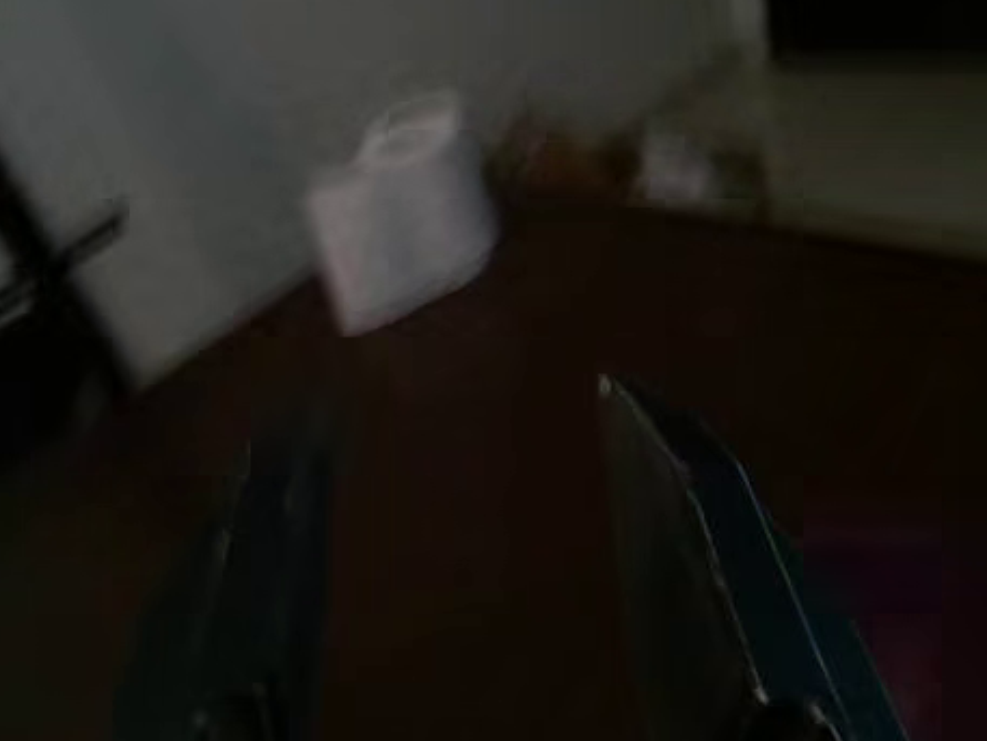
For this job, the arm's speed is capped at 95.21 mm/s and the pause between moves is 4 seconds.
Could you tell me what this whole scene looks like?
It is a very dark, blurry view of a dark reddish-brown surface with pale walls or panels behind it. A whitish object with a loop-like top stands near the back, and some indistinct brownish and pale things sit to its right. The two jaws of a gripper reach in from the bottom.
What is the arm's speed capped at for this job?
The arm's speed is capped at 95.21 mm/s.
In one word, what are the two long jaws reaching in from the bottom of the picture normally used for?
Gripping
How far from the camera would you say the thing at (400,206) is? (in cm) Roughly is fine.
54 cm
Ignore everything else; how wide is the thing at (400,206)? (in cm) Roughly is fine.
12 cm
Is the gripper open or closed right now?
The gripper is open.
